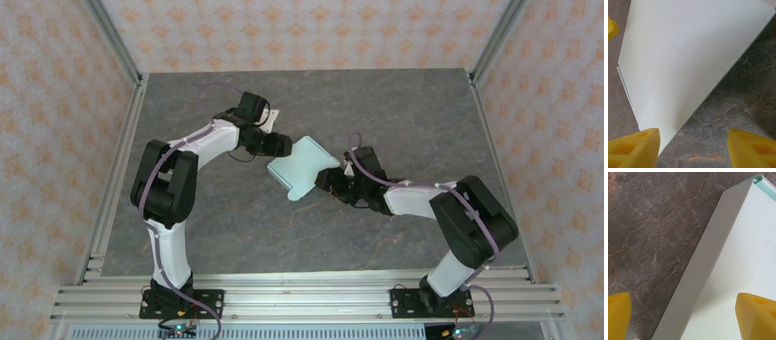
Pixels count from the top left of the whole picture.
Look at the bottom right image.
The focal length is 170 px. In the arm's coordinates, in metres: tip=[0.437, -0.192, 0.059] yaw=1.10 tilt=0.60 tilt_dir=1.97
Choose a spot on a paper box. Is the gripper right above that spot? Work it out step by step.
Paper box: at (759, 246)
Where the gripper would land: (661, 281)
Offset right in the picture ≈ 0.065 m
Offset up in the picture ≈ 0.026 m
Picture right, in the arm's axes = (cos(yaw), sin(yaw)) = (cos(1.10), sin(1.10)) = (0.454, 0.891)
Picture up, in the arm's axes = (-sin(yaw), cos(yaw)) = (-0.891, 0.454)
Move = offset right * picture right + offset up * picture up = 0.065 * (0.454, 0.891) + 0.026 * (-0.891, 0.454) = (0.006, 0.070) m
New position = tip + move = (0.437, -0.192) + (0.006, 0.070) = (0.443, -0.122) m
Length of the move = sqrt(0.006^2 + 0.070^2) = 0.070 m
Lined up (within 0.02 m)? 0.070 >= 0.02, so no
